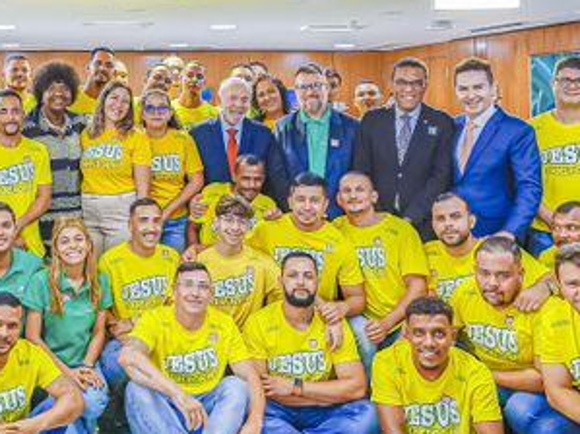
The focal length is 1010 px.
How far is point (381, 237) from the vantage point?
15.0 feet

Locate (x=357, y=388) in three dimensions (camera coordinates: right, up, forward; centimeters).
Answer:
(28, -71, 415)

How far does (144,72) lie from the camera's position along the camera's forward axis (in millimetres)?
14097

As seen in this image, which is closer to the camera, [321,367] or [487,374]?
[487,374]

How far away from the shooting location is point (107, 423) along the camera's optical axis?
4.69m

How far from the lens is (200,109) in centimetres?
621

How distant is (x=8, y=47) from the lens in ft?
40.0

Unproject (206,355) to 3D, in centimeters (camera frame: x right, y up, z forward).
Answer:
(-34, -56, 404)

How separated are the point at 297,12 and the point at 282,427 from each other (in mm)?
5543

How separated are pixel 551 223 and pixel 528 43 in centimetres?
736

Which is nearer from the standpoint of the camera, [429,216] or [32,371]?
[32,371]

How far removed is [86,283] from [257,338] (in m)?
0.80

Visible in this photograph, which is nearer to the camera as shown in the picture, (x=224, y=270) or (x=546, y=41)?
(x=224, y=270)

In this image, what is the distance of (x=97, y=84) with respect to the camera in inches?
222

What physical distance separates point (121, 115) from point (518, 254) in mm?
2038

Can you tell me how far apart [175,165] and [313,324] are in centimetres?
134

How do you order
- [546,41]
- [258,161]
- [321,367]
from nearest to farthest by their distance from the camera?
1. [321,367]
2. [258,161]
3. [546,41]

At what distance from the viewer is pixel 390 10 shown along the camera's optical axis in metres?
8.83

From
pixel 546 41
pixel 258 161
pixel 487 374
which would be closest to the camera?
pixel 487 374

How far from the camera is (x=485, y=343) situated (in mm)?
4061

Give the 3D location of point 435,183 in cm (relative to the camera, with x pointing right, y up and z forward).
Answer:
(68, 16, 482)

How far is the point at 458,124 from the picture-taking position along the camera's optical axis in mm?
4947

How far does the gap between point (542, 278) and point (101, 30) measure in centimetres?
695
